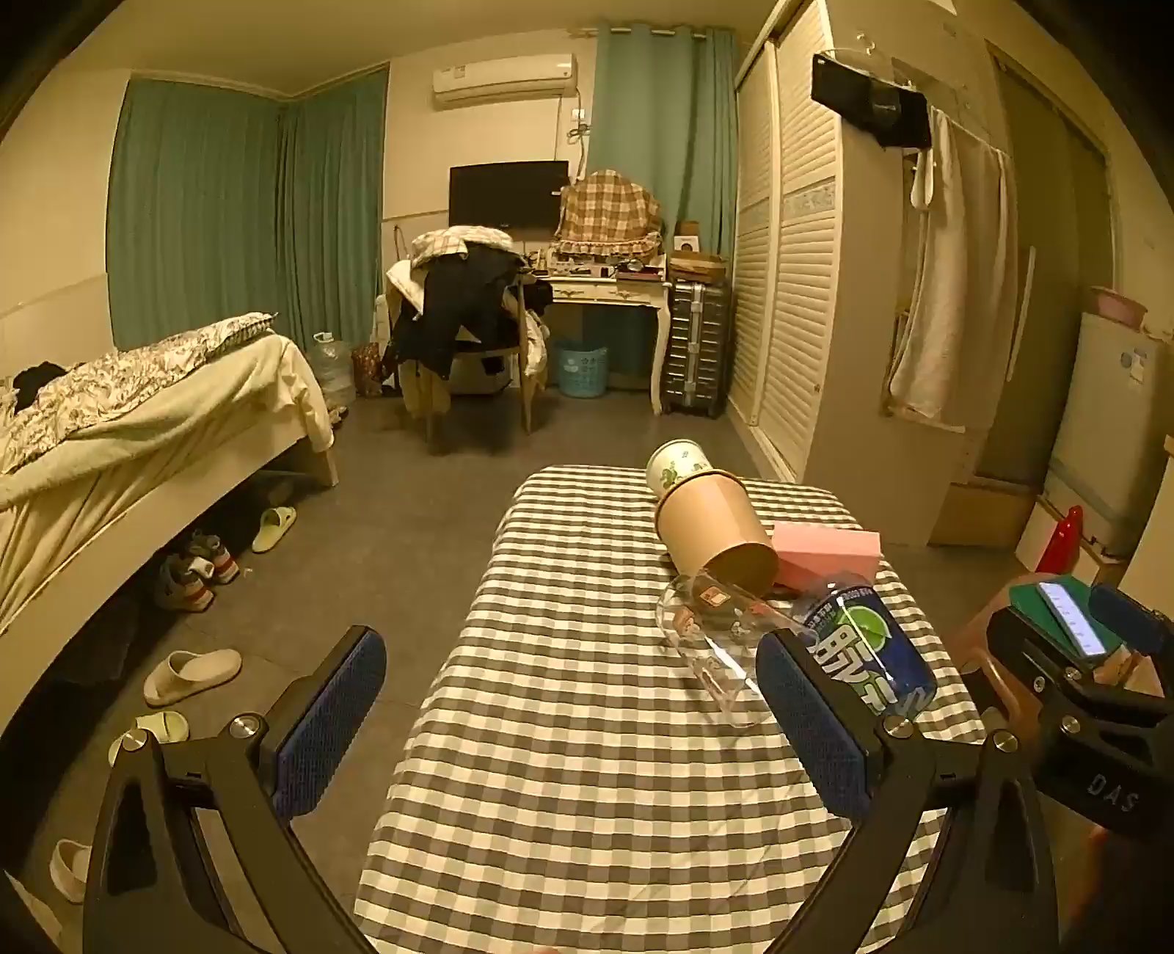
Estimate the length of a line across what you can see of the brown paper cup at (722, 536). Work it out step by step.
Actual size ≈ 7.3 cm
Edges: (673, 561), (759, 518)
Apparent size = sqrt((759 - 673)^2 + (561 - 518)^2) = 96 px
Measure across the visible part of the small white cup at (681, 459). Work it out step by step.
Actual size ≈ 6.6 cm
Edges: (645, 480), (701, 449)
Apparent size = sqrt((701 - 645)^2 + (480 - 449)^2) = 64 px
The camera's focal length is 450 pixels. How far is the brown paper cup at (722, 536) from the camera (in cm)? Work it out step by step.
Depth = focal length * actual size / apparent size = 450 * 7.3 / 96 = 34.2 cm
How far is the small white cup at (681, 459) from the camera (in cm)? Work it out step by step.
Depth = focal length * actual size / apparent size = 450 * 6.6 / 64 = 46.4 cm
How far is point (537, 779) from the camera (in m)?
0.21
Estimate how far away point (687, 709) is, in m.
0.25
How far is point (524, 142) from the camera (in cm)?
204.2
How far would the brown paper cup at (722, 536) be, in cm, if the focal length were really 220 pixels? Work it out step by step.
Depth = focal length * actual size / apparent size = 220 * 7.3 / 96 = 16.7 cm
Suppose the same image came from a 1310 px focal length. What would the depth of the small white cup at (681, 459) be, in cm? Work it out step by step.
Depth = focal length * actual size / apparent size = 1310 * 6.6 / 64 = 135.1 cm
